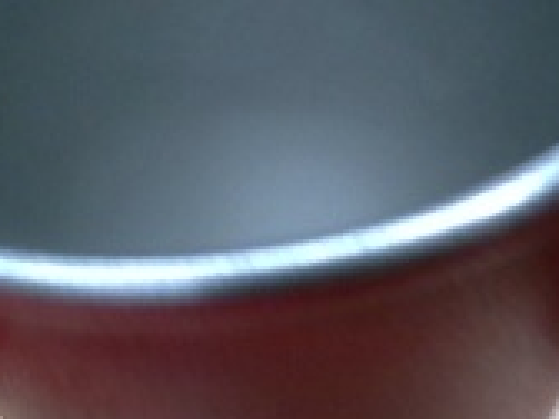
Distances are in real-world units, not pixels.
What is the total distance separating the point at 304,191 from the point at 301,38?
0.085 ft

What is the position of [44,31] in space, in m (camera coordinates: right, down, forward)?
(-0.036, -0.027, 0.109)

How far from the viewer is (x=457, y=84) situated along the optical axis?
113 mm

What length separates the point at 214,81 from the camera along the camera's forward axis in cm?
12.3

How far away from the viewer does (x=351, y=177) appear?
12.5 centimetres

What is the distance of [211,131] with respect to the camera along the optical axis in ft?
0.410

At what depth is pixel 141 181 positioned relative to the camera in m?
0.122

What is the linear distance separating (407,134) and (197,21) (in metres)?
0.039

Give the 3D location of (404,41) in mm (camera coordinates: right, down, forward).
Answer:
(19, -26, 116)

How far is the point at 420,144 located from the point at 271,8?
0.108 feet

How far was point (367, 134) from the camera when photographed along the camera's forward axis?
0.123 m

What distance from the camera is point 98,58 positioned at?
11.5cm

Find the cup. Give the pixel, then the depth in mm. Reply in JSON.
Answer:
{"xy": [264, 221], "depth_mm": 128}

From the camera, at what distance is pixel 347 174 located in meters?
0.125
